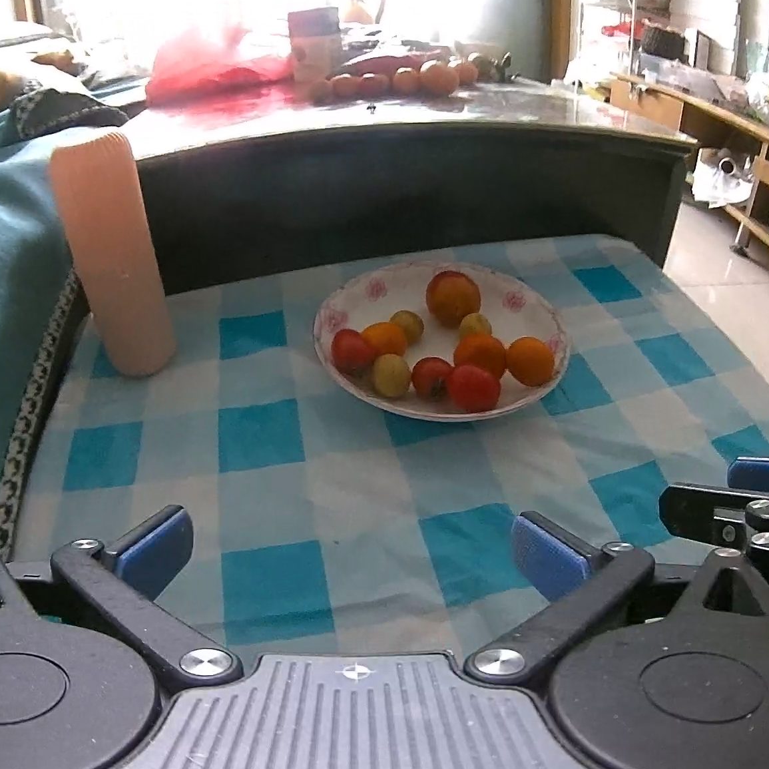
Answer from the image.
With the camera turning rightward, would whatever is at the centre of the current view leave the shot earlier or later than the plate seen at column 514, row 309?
Earlier
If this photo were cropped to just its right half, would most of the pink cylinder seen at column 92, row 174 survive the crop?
No
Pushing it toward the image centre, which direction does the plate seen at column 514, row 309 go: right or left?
Left
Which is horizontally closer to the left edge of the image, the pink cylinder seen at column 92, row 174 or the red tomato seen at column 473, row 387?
The pink cylinder
